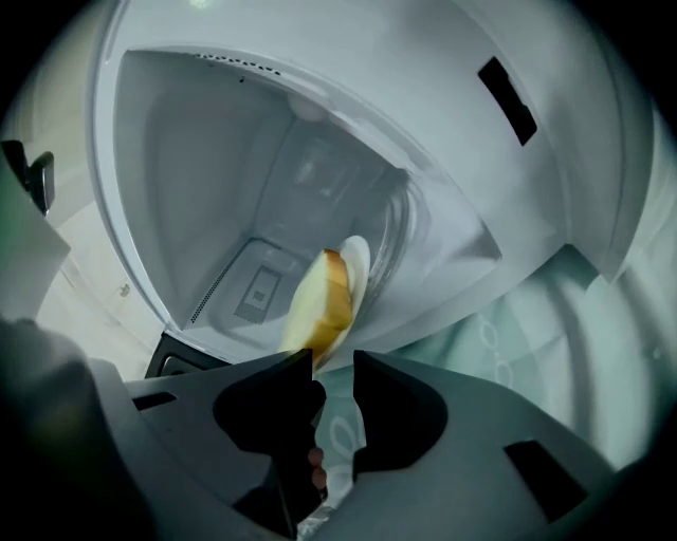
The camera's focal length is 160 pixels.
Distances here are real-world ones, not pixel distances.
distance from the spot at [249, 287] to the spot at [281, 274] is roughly eight centimetres
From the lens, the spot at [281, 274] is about thirty-five centimetres away.
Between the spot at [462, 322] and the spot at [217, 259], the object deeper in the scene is the spot at [217, 259].
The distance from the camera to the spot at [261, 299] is thirty centimetres.
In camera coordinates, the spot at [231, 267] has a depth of twenty-eight centimetres.
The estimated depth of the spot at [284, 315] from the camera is twenty-nine centimetres.
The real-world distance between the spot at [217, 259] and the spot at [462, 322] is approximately thirty-six centimetres.
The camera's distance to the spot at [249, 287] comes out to twenty-nine centimetres.
